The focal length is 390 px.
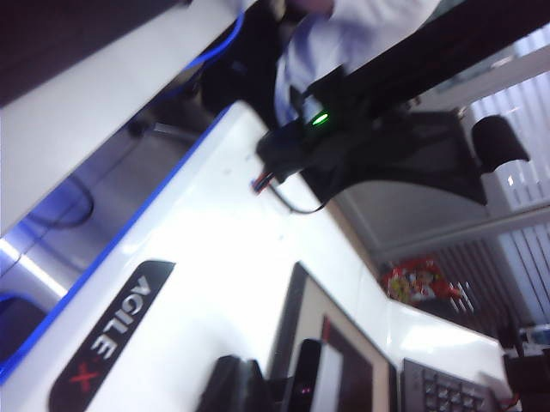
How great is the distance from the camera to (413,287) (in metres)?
2.630

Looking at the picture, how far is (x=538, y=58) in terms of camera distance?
165.4cm

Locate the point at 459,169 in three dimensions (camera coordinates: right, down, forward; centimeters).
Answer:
(56.9, -12.1, 126.0)

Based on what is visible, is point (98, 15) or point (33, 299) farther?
point (33, 299)

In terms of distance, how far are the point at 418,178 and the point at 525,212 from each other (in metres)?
1.249

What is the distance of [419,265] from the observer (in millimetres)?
2546

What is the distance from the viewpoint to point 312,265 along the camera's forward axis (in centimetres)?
49.7

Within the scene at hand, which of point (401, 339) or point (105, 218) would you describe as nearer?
point (401, 339)

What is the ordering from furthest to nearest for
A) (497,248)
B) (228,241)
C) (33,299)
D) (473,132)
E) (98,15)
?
(497,248)
(473,132)
(33,299)
(228,241)
(98,15)

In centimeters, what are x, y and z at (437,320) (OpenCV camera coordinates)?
(26.0, 19.0, 65.6)

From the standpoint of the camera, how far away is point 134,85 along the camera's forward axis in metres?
0.343

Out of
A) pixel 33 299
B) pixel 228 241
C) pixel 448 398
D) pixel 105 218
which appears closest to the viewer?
pixel 228 241

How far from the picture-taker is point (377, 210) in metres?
2.408

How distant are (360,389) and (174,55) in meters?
0.432

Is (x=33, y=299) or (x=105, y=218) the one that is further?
(x=105, y=218)

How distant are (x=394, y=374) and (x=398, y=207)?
6.201 feet

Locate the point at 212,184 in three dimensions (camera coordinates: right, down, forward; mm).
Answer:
(-71, -23, 396)

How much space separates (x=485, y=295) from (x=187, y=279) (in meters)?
2.627

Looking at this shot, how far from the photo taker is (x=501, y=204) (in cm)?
210.4

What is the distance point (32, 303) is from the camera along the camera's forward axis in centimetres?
89.8

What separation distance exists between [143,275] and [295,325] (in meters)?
0.183

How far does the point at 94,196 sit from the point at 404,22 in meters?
0.925

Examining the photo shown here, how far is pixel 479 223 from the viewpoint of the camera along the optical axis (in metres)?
2.235
